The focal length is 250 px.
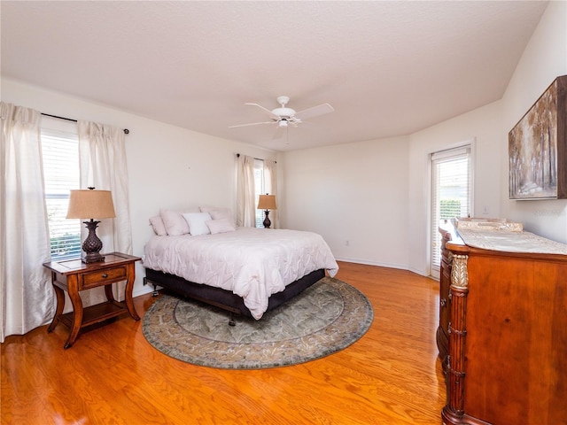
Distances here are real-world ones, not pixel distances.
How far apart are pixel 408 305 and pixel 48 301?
403cm

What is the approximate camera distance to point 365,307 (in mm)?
3000

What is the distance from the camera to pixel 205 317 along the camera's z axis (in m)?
2.77

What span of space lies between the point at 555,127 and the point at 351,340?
2.10 m

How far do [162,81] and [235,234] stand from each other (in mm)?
2020

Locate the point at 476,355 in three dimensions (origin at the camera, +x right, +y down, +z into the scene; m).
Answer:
(1.00, 0.74, 1.29)

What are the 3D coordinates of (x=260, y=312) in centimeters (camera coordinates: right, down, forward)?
(-22, 94, 232)

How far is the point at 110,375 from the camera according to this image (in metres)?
1.86

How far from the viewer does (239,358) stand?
2.06m

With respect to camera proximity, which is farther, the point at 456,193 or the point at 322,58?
the point at 456,193

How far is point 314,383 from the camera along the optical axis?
1779 millimetres

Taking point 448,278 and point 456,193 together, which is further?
point 456,193

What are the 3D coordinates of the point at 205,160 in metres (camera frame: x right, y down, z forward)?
(-1.37, -0.92, 4.42)

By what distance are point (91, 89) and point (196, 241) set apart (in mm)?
1964

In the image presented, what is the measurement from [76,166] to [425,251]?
200 inches

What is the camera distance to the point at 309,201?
580 cm

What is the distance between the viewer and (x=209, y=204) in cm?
446

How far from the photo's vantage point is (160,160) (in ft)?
12.4

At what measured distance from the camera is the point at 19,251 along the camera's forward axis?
7.88 feet

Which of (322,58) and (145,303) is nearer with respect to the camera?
(322,58)

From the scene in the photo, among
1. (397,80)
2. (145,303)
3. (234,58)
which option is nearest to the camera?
(234,58)

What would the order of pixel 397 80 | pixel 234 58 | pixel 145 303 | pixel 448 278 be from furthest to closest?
pixel 145 303 → pixel 397 80 → pixel 234 58 → pixel 448 278

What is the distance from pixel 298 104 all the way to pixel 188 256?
2.20m
